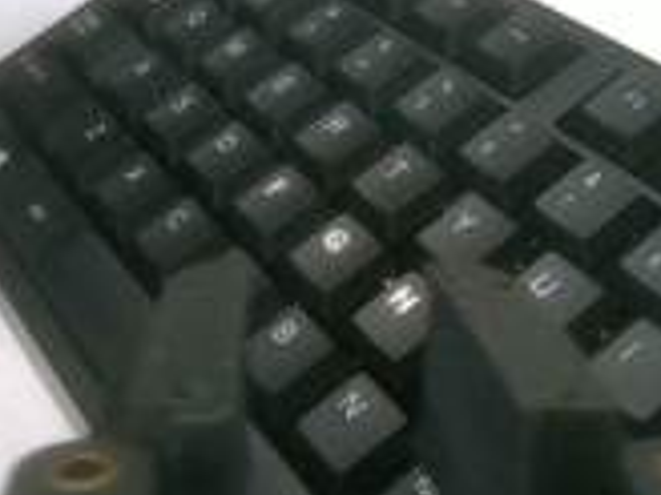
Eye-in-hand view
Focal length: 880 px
the point at (630, 247) distance from viewpoint:
6 inches.
depth order the point at (255, 319) vs the point at (187, 327) - farther:
The point at (255, 319).
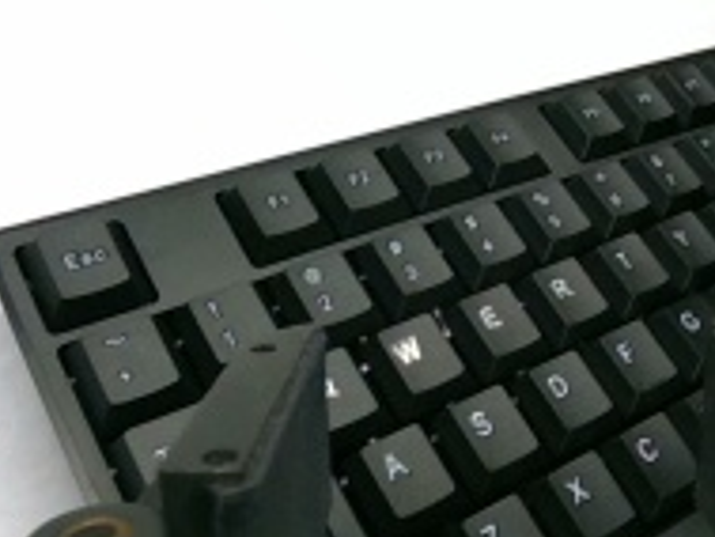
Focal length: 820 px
the point at (312, 9) distance from viewpoint:
9 inches.
depth order the point at (278, 516) vs the point at (489, 300) - farther:
The point at (489, 300).
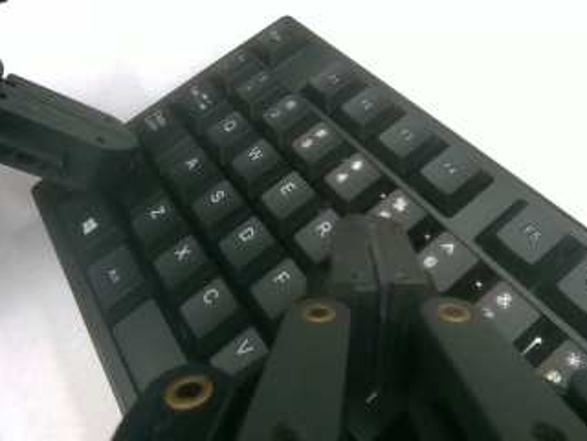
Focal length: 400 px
the point at (292, 252) distance from viewpoint:
5 inches.
depth order the point at (422, 260) vs the point at (224, 48) - farther:
The point at (224, 48).
